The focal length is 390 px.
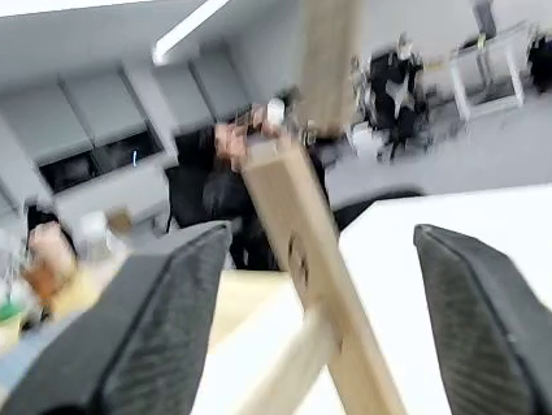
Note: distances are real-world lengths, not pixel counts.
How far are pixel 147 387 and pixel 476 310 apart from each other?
0.06m

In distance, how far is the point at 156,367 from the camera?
0.07 m

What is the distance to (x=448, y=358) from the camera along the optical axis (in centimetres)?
7.8

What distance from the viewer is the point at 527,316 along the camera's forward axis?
0.190 feet

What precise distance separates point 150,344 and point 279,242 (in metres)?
0.17

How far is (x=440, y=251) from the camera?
0.08m

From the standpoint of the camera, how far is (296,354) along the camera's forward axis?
0.21 m

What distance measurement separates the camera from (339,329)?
0.23 meters

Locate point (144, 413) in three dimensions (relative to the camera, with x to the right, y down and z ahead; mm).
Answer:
(-20, 32, 65)

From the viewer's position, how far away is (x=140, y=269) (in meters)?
0.08

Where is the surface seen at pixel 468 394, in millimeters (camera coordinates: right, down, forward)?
(34, 33, 68)

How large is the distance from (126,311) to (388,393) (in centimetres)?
21.4

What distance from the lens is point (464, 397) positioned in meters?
0.07

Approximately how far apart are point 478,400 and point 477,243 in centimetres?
2.9

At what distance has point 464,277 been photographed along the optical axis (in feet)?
0.23

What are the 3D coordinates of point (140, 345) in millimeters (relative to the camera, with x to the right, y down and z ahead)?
(-21, 22, 65)
